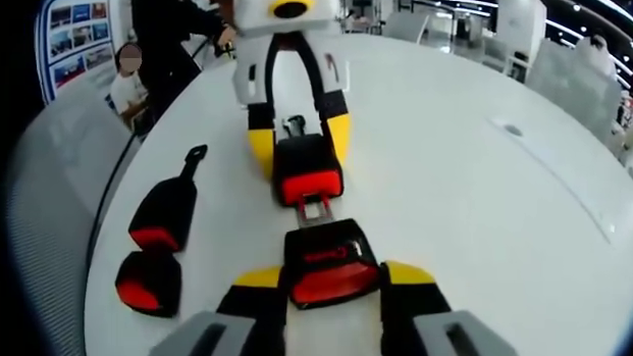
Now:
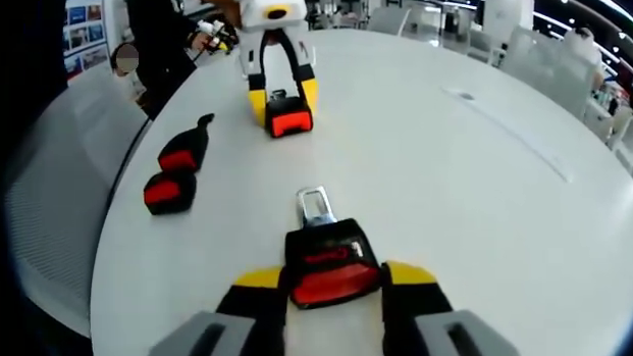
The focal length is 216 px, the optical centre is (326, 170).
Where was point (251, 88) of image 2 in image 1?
[251, 125]
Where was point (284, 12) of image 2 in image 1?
[304, 7]
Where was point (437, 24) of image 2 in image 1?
[449, 31]
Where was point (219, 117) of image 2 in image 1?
[214, 150]
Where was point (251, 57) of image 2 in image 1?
[252, 76]
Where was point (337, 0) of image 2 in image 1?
[349, 4]
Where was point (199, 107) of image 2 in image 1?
[192, 131]
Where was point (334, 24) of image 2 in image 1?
[346, 29]
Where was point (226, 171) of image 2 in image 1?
[220, 257]
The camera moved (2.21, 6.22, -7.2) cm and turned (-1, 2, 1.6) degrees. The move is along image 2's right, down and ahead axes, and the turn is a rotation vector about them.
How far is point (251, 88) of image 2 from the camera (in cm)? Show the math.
Match in image 1: (251, 125)
Lens distortion: too large to triangulate
Depth by eye: about 23.6 cm
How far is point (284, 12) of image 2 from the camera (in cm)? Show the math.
Match in image 1: (304, 7)
Lens distortion: too large to triangulate
Depth by eye: about 18.2 cm
